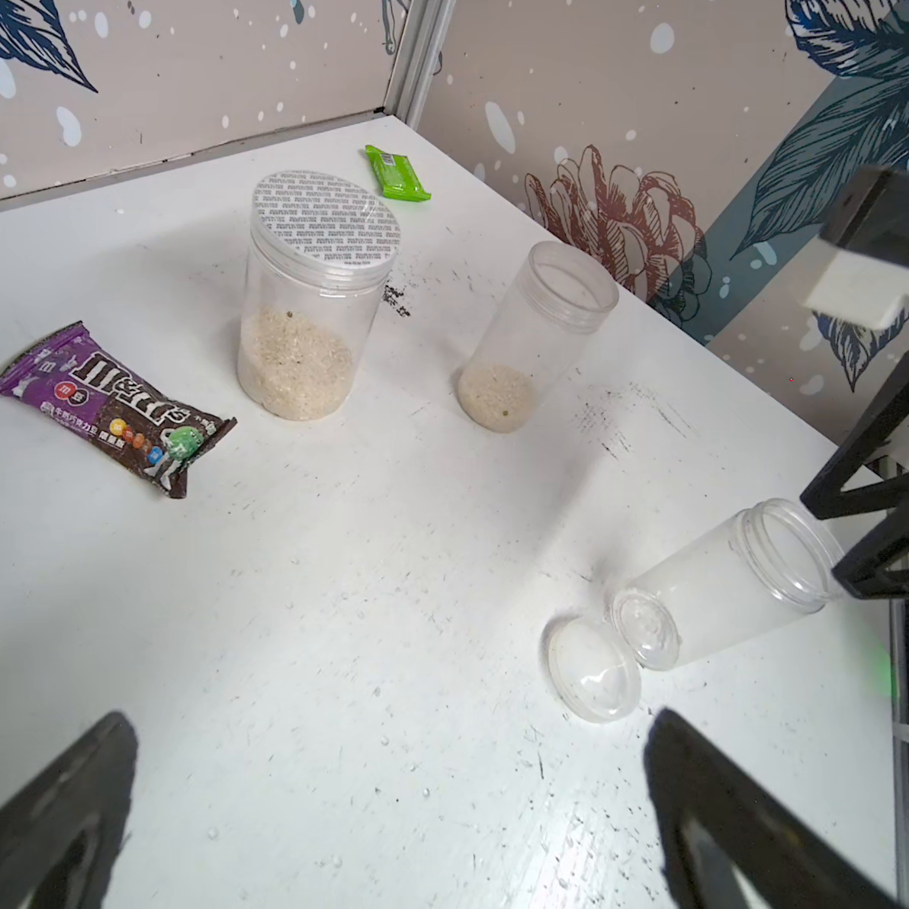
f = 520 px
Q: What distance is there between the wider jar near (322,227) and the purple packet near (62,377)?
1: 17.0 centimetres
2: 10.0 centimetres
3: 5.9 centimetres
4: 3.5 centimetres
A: 1
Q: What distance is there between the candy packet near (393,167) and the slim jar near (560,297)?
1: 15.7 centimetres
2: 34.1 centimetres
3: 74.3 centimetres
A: 2
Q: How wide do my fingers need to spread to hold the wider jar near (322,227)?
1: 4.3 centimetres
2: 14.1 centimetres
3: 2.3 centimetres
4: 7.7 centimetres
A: 4
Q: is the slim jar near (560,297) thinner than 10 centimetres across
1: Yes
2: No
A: 1
